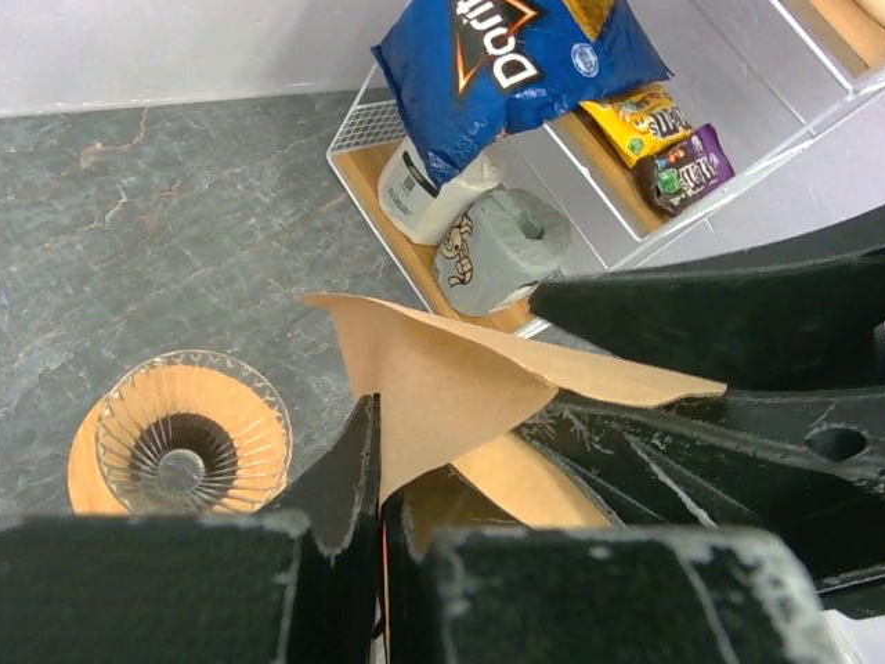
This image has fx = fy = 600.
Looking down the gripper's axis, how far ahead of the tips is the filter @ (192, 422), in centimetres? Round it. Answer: Approximately 10 centimetres.
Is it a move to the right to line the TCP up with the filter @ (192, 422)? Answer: no
